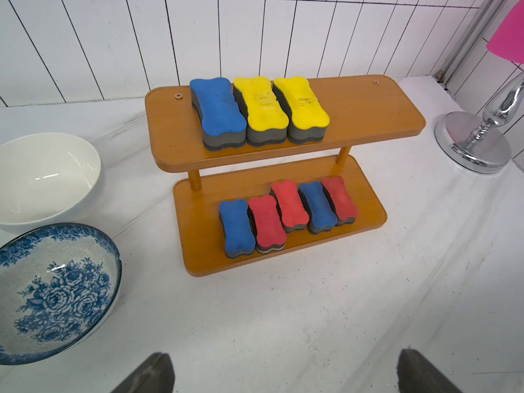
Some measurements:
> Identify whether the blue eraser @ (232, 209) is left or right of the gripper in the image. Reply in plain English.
Left!
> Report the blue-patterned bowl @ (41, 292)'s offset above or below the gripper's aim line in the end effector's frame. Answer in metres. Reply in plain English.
Move 0.098 m down.
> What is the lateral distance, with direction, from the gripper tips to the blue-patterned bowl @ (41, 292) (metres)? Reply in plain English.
0.240 m to the left, roughly.
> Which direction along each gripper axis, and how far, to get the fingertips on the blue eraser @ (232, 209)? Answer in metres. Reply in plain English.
Move the gripper 0.057 m to the left, 0.058 m down and 0.235 m forward.
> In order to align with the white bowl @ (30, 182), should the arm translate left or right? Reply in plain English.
Hmm, left.
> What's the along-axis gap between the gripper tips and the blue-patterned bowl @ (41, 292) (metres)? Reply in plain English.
About 0.140 m, forward only.
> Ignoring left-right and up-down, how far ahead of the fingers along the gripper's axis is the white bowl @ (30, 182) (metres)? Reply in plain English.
0.228 m or so.
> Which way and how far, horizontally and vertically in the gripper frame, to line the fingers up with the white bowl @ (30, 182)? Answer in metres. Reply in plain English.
The sideways and vertical offset from the gripper's axis to the white bowl @ (30, 182) is 0.292 m to the left and 0.020 m down.
